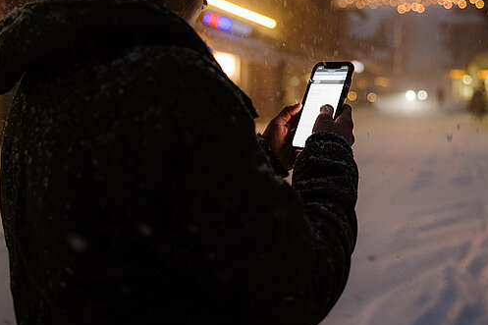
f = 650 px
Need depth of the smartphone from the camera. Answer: 98.1cm
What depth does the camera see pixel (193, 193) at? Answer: 82.7cm
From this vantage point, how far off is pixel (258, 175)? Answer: 83.3cm
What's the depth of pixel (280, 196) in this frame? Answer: 83.6cm
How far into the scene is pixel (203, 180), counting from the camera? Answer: 82.7cm
